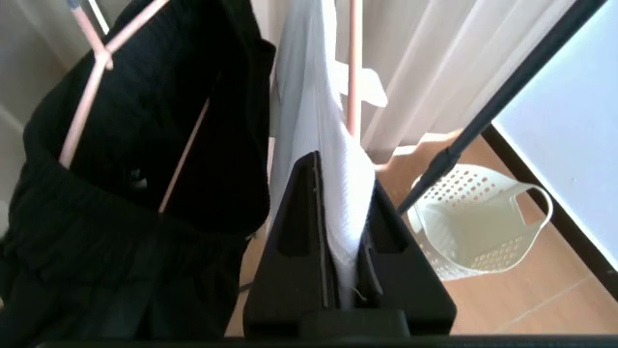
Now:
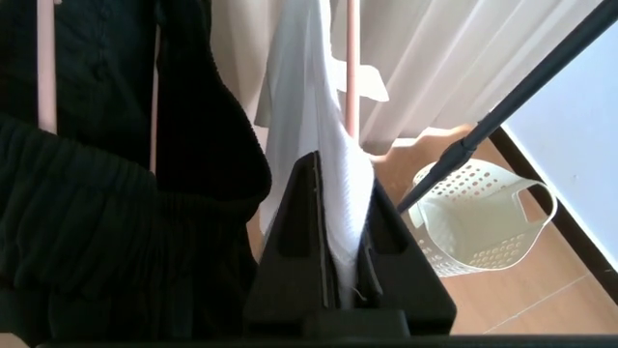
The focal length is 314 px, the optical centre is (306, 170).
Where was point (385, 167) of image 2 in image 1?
[387, 176]
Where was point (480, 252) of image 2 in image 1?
[481, 256]
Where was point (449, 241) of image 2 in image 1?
[450, 245]
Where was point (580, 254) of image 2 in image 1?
[582, 256]
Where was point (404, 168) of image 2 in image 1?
[404, 176]
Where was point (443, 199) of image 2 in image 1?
[444, 205]
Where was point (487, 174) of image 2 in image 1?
[484, 179]
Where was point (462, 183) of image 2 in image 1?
[460, 188]
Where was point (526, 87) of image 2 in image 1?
[498, 101]
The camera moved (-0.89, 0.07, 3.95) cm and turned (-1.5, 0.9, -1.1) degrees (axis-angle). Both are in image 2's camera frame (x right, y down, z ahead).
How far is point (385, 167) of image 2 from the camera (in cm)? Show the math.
Match in image 1: (387, 176)
Lens distortion: small
With the camera's turn undone = (387, 176) rotated by (1.5, -0.9, 1.1) degrees = (382, 169)
Disparity in x = 382 - 385 = -3 px, too small to triangulate
Estimated depth ≈ 127.1 cm
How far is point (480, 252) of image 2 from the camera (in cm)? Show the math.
Match in image 1: (481, 256)
Lens distortion: small
With the camera's turn undone = (481, 256) rotated by (1.5, -0.9, 1.1) degrees = (472, 250)
Disparity in x = 472 - 480 = -8 px, too small to triangulate
Estimated depth ≈ 104.0 cm
